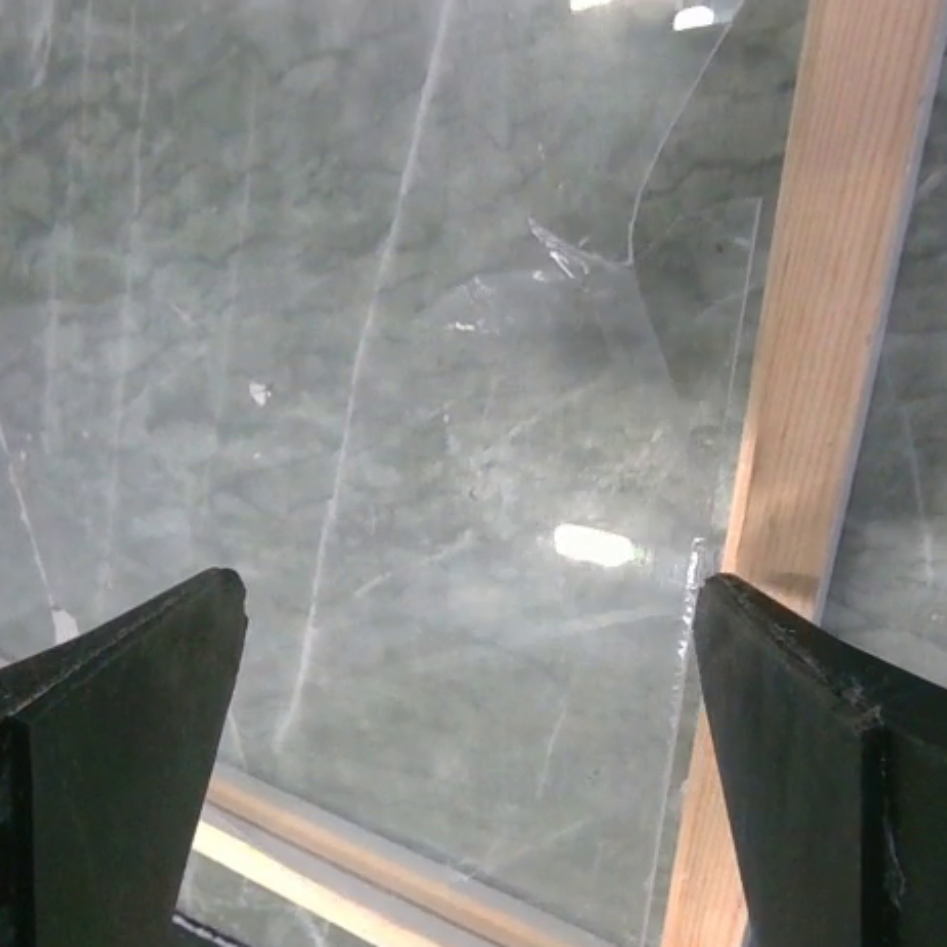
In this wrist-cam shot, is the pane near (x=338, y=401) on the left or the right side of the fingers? left
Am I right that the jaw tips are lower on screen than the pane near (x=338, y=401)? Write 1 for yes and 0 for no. 1
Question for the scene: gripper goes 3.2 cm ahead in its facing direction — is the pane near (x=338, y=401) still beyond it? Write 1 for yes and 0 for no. 1
